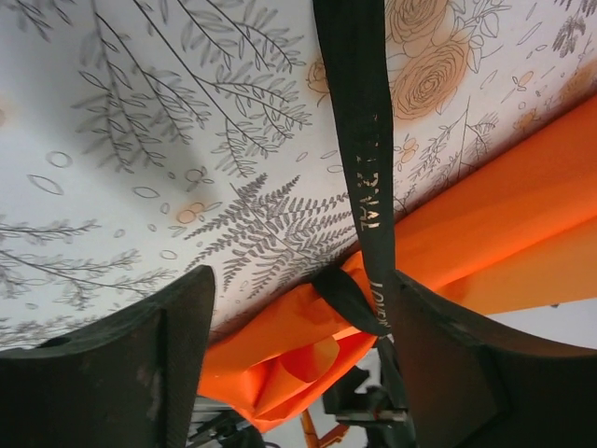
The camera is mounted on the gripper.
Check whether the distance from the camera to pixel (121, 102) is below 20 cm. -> yep
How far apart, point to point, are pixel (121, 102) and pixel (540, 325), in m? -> 0.970 m
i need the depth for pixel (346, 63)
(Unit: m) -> 0.127 m
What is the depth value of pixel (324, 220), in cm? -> 22.0 cm
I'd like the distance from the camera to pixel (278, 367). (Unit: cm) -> 24.2 cm
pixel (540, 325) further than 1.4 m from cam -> nope
